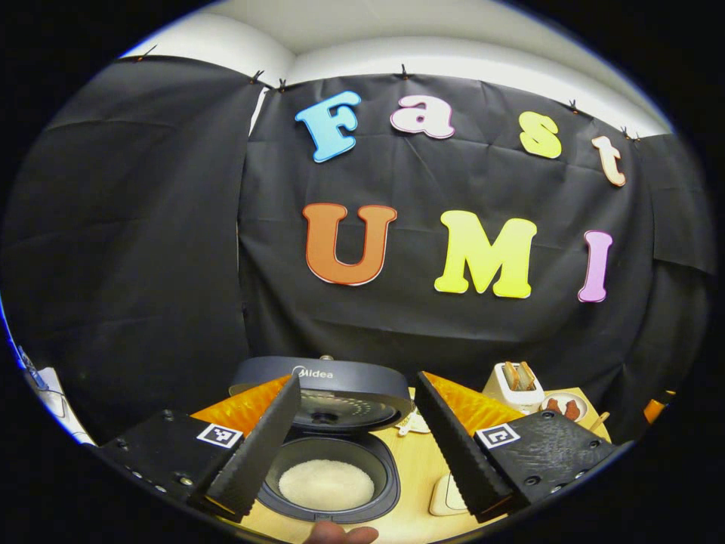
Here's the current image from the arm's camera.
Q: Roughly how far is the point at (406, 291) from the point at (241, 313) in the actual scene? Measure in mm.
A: 615
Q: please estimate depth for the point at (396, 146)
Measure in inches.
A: 27.8
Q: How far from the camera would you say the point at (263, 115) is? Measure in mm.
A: 732
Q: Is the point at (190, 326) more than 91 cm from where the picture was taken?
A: no
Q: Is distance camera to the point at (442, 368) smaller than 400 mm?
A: no
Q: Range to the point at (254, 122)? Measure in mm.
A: 730
